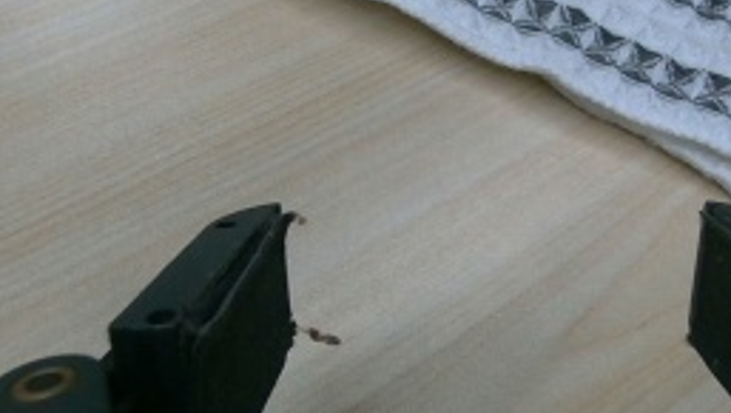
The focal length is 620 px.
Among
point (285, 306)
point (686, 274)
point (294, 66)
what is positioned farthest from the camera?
point (294, 66)

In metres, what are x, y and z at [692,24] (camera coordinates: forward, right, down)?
(0.158, 0.090, -0.050)

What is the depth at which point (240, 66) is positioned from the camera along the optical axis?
0.518 ft

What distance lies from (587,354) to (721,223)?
4.6 centimetres

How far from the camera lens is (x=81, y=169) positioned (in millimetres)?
144

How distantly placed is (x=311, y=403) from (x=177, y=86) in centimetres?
8.3

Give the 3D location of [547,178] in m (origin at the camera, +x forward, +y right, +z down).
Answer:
(0.141, 0.043, -0.007)

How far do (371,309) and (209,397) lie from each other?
0.061 m

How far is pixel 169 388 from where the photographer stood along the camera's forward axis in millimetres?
65

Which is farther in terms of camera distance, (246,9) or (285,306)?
(246,9)

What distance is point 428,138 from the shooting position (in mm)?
147

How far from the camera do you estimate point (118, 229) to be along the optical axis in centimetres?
13.7

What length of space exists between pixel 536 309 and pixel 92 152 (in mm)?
104

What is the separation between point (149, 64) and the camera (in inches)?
6.25

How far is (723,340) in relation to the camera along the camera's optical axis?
0.083 metres

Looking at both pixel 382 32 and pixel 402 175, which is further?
pixel 382 32

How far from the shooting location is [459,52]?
160 mm

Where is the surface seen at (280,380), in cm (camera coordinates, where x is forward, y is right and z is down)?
(12.0, -1.6, 3.3)

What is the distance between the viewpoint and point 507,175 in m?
0.141

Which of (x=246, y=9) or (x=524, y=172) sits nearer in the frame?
(x=524, y=172)

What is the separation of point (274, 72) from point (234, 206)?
0.039m

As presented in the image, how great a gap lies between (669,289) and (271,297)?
8.7 centimetres

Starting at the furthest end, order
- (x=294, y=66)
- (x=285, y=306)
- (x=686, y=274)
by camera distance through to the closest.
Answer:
(x=294, y=66)
(x=686, y=274)
(x=285, y=306)
